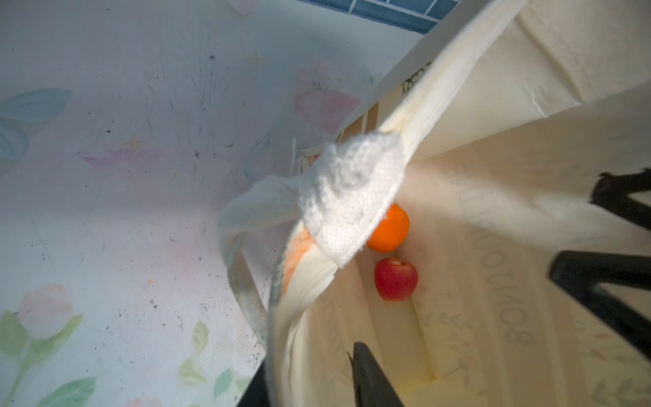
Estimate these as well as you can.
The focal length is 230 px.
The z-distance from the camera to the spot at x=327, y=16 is 39.3cm.
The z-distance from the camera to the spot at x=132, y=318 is 23.6cm.
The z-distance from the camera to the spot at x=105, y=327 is 22.7cm.
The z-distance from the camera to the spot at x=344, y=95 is 37.5cm.
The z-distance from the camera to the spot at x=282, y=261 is 6.6cm.
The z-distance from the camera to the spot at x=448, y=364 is 27.8cm.
